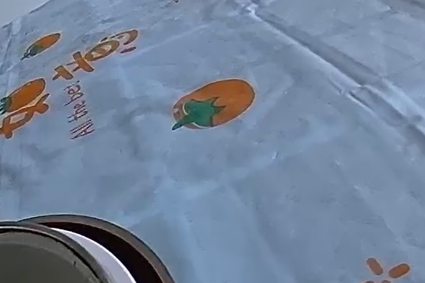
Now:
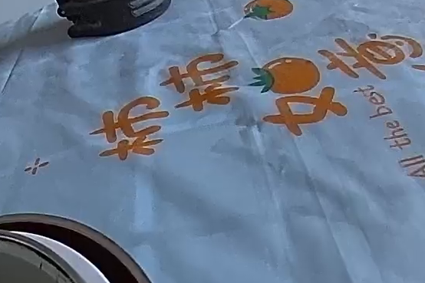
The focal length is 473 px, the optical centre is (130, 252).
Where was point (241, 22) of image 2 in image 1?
[16, 64]
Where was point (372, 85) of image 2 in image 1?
[79, 80]
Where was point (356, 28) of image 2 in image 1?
[94, 38]
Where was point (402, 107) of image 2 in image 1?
[93, 88]
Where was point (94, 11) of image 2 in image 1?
out of view
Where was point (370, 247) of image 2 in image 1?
[20, 199]
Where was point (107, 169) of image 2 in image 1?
out of view
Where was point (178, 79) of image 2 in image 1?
out of view
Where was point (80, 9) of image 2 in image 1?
out of view
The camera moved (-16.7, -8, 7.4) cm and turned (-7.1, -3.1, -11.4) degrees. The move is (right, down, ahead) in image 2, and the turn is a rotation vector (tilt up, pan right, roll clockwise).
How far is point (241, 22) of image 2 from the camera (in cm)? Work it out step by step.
Same point in image 1: (16, 64)
Lens distortion: too large to triangulate
Depth by eye: about 42.3 cm
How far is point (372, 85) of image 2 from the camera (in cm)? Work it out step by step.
Same point in image 1: (79, 80)
Lens distortion: too large to triangulate
Depth by eye: about 30.1 cm
